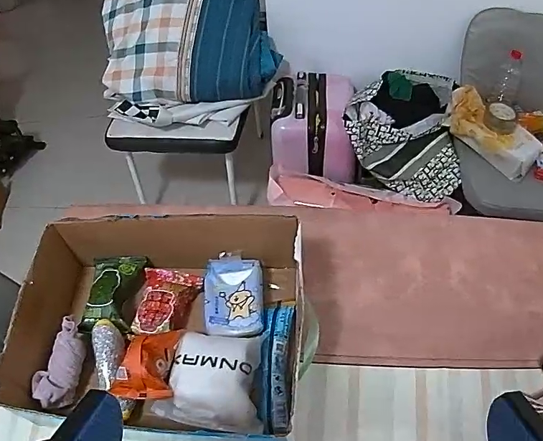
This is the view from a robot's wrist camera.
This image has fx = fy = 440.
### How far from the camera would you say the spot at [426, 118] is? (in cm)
It's about 120.7 cm away.

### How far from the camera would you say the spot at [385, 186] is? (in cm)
It's about 119.3 cm away.

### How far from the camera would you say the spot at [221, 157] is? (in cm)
It's about 182.6 cm away.

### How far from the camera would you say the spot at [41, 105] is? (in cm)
It's about 227.6 cm away.

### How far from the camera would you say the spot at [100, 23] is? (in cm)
It's about 290.6 cm away.

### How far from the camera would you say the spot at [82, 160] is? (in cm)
It's about 191.9 cm away.

